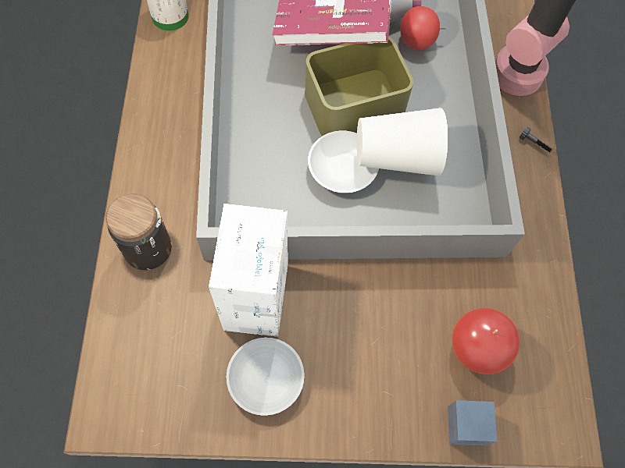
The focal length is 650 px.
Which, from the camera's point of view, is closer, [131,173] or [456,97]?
[131,173]

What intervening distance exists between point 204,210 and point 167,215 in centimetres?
10.0

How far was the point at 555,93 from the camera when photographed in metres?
2.04

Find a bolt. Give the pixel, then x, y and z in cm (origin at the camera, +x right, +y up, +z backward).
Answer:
(533, 139), at (31.6, 13.5, -92.6)

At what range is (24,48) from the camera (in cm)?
204.0

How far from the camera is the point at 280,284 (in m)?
0.71

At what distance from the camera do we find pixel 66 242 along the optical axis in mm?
1780

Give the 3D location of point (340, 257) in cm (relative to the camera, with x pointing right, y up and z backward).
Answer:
(3.6, -3.0, -84.9)

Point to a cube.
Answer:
(472, 423)

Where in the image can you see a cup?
(404, 141)

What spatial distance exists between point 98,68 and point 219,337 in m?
1.48

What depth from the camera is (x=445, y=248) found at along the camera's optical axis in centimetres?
83.1

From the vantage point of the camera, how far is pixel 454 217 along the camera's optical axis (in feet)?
2.89

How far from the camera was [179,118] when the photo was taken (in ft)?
3.07

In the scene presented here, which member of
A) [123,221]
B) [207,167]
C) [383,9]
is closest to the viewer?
[123,221]

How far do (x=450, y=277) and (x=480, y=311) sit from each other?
9.0 cm

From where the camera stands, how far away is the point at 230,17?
1.01 metres

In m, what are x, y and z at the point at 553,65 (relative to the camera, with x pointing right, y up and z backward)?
(0.774, 0.543, -2.083)

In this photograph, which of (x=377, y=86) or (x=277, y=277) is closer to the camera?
(x=277, y=277)

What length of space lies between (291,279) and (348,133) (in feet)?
0.73

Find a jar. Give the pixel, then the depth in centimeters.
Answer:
(138,231), 74.7 centimeters
